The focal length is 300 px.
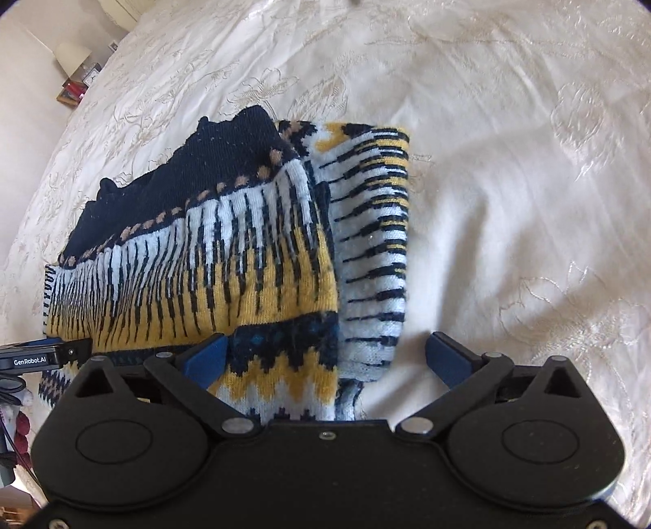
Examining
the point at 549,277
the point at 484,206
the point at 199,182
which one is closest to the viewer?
the point at 549,277

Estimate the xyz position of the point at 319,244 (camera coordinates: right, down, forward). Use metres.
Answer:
(-0.005, -0.010, 0.142)

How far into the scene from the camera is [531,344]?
10.3cm

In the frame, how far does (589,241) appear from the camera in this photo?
104 mm

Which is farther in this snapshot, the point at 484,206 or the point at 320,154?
the point at 320,154

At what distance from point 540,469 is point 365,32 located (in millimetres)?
297

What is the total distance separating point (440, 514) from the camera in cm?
3.3

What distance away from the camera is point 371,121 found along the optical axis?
0.584 ft

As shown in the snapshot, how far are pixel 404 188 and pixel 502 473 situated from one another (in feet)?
0.449

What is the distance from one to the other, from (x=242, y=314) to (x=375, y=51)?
21.6 centimetres

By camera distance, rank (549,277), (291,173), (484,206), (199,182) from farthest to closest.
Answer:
(199,182) → (291,173) → (484,206) → (549,277)

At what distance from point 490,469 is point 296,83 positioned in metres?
0.268

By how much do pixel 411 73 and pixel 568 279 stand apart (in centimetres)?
16.2

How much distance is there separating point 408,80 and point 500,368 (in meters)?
0.184

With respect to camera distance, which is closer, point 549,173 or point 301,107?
point 549,173

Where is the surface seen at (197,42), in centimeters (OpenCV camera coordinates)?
(-23.7, -40.2, 39.5)

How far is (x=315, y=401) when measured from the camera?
0.117 metres

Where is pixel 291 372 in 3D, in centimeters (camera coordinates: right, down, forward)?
(-1.7, 4.7, 12.6)

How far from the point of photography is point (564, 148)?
118mm

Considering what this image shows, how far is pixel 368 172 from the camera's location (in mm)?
154

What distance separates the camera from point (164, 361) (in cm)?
8.1

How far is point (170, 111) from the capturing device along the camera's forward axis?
29.9cm

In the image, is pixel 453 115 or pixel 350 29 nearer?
pixel 453 115
